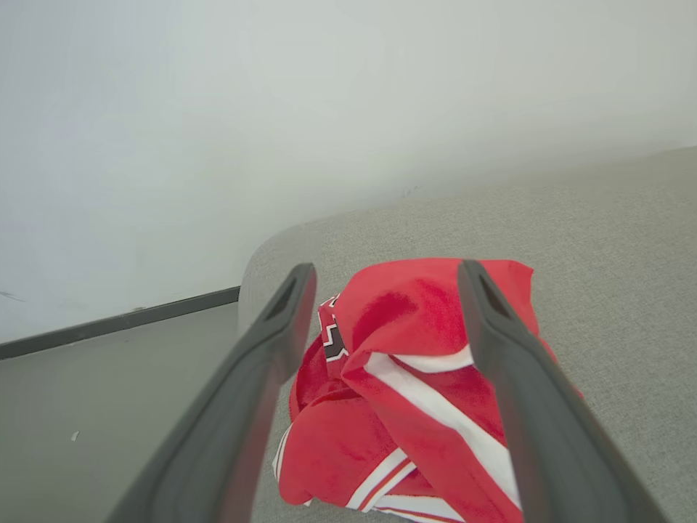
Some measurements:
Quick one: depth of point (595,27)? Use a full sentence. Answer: From the look of it, point (595,27) is 19.2 in from the camera.
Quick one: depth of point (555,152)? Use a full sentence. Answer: From the look of it, point (555,152) is 26.0 in from the camera.
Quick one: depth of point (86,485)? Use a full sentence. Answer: From the look of it, point (86,485) is 21.6 in from the camera.
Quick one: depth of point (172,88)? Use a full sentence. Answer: From the look of it, point (172,88) is 19.7 in from the camera.
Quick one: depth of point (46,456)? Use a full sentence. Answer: From the look of it, point (46,456) is 22.9 in from the camera.
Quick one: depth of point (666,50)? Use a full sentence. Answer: From the look of it, point (666,50) is 20.6 in from the camera.
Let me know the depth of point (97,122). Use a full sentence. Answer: From the look of it, point (97,122) is 20.5 in from the camera.
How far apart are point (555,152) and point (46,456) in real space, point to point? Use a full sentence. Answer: The estimated distance from point (46,456) to point (555,152) is 40.3 in.
